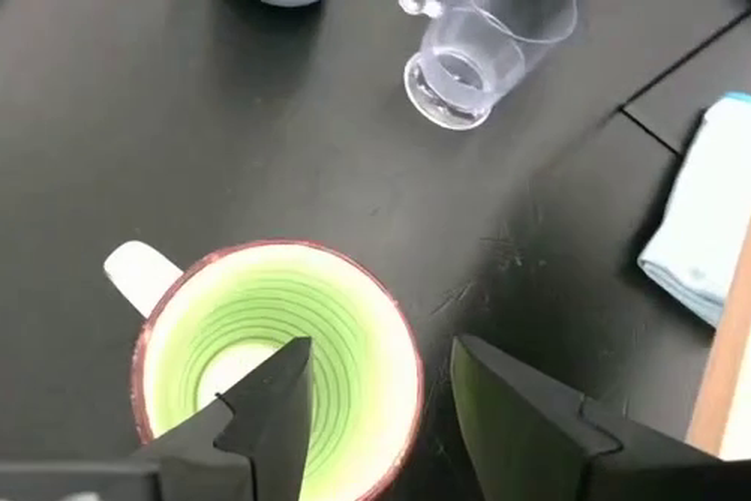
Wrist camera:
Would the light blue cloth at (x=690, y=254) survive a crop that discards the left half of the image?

yes

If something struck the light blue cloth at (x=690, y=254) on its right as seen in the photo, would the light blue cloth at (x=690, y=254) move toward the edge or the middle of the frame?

the middle

